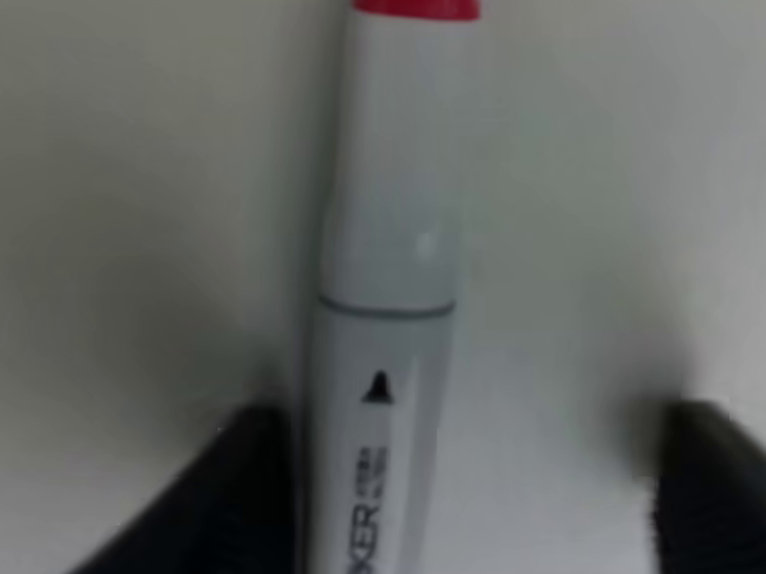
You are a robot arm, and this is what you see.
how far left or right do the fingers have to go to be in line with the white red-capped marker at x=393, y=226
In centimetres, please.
Left 0.9 centimetres
